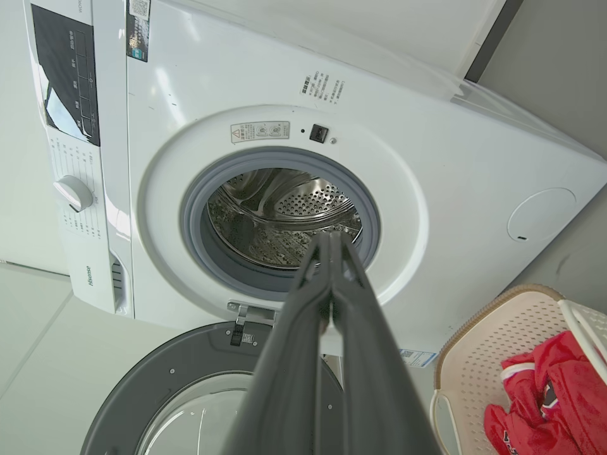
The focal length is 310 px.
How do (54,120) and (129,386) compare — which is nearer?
(54,120)

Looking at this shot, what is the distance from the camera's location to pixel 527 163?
42.8 cm

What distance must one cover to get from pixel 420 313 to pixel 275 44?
0.560 meters

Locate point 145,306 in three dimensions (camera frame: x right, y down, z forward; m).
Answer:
(-0.316, 0.157, 0.643)

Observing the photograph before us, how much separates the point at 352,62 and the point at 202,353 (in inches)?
21.75

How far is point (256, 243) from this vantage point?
907 mm

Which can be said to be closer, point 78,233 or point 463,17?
point 78,233

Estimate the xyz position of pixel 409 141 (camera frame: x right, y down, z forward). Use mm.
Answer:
(143, -117, 413)

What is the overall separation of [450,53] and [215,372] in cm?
101.2

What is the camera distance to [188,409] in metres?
0.543

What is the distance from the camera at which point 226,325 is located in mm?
637

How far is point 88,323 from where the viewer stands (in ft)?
4.543

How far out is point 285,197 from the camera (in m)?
0.943

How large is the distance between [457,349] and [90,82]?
69.3 cm

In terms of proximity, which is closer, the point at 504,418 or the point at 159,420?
the point at 504,418

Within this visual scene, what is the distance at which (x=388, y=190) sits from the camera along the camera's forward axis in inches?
19.02

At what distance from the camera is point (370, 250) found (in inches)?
21.97

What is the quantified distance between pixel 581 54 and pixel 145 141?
2.683 feet

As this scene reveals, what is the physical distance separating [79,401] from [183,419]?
3.223 ft

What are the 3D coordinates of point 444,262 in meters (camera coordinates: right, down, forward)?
(0.255, 0.064, 0.552)

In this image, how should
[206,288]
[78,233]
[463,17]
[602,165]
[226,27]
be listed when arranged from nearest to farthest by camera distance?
[226,27]
[602,165]
[78,233]
[206,288]
[463,17]

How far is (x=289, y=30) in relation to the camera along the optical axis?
0.420 metres

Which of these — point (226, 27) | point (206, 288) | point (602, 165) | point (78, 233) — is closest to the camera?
point (226, 27)
